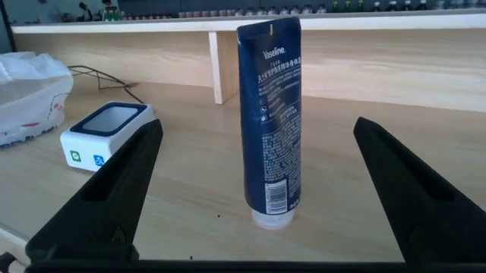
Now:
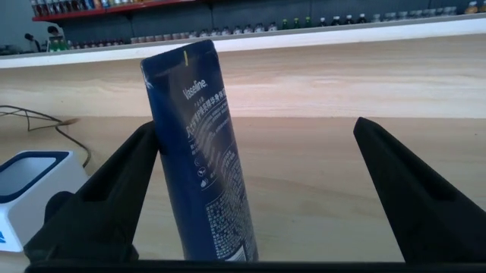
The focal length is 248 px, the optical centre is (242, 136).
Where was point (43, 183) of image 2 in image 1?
[128, 128]
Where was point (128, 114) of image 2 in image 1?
[182, 83]
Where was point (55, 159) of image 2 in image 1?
[136, 110]
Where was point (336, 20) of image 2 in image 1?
[392, 5]
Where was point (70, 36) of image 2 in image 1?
[123, 7]
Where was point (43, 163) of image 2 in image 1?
[128, 112]
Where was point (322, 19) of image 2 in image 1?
[376, 3]
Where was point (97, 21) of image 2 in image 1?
out of view
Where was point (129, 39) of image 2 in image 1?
[177, 13]
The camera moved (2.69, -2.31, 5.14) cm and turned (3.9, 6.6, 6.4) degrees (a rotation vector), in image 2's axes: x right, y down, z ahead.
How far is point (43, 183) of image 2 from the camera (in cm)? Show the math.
In image 1: (128, 128)
Lens distortion: small
Corrected for the turn = (128, 128) rotated by (-3.9, -6.6, -6.4) degrees = (92, 160)
Parallax in x = 92 - 43 = 49 px
Pixels from centre = 92 - 242 = -150 px
Depth = (focal length * move right - pixels from centre * move ahead) / parallax = (248 * 2.69 - (-150) * 5.14) / 49 = (667.12 - (-771)) / 49 = 1438.12 / 49 = 29.3 cm
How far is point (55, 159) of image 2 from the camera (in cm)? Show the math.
In image 1: (136, 110)
Lens distortion: small
Corrected for the turn = (136, 110) rotated by (-3.9, -6.6, -6.4) degrees = (99, 140)
Parallax in x = 99 - 55 = 44 px
Pixels from centre = 99 - 242 = -143 px
Depth = (focal length * move right - pixels from centre * move ahead) / parallax = (248 * 2.69 - (-143) * 5.14) / 44 = (667.12 - (-735.02)) / 44 = 1402.14 / 44 = 31.9 cm
